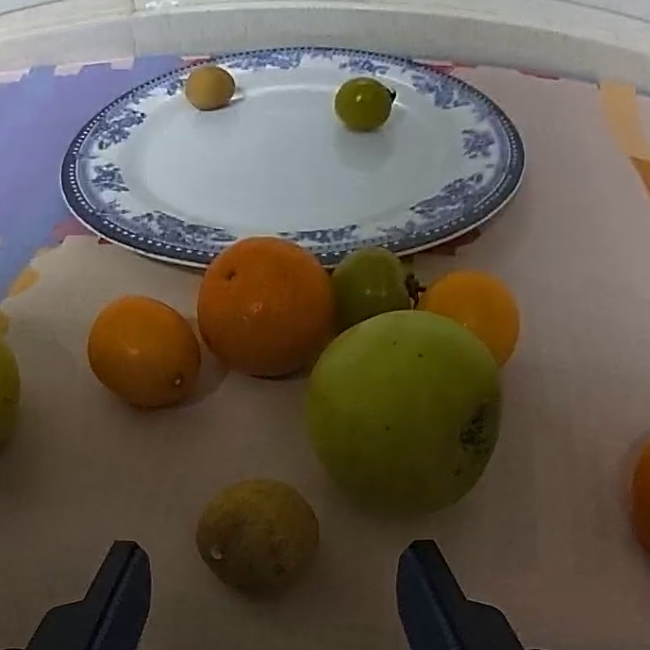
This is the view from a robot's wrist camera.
<question>Where should a robot be, left or right of the blue-rimmed white plate at pixel (492, 173), to pull it away from the side edge of the picture it's nearest? Answer in JSON.</question>
<answer>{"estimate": "left"}</answer>
<question>Reading the photo as a north-up map, which of the big green apple at pixel (403, 413) or the small brownish fruit at pixel (258, 536) would you reach first when walking in from its southern edge? Answer in JSON.</question>
<answer>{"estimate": "the small brownish fruit"}</answer>
<question>If I tell a helper to swap the big green apple at pixel (403, 413) with the small brownish fruit at pixel (258, 536), in which direction would they carry the small brownish fruit at pixel (258, 536) across the image, left or right? Answer in JSON.</question>
<answer>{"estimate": "right"}</answer>
<question>To crop the big green apple at pixel (403, 413) out of this picture while leaving the small brownish fruit at pixel (258, 536) in, which edge, right or left, should the crop come from? Answer in JSON.</question>
<answer>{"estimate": "right"}</answer>
